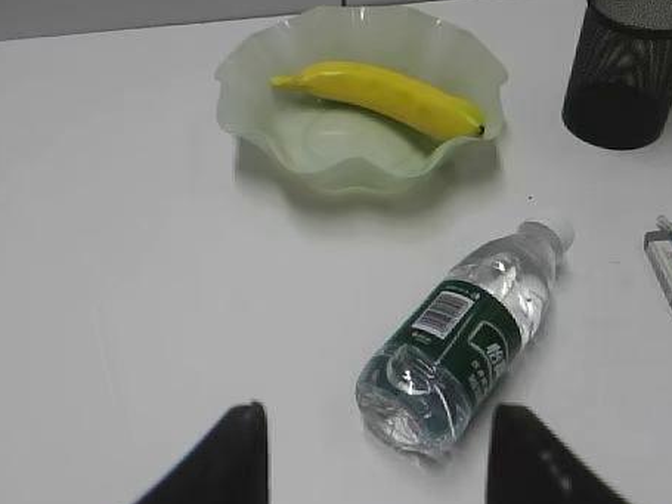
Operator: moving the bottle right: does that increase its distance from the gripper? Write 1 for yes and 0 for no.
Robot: 1
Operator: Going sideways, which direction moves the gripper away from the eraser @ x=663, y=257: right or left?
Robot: Left.
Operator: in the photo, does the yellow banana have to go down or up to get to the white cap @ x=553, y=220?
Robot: Down.
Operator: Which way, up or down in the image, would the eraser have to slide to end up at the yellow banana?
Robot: Up.
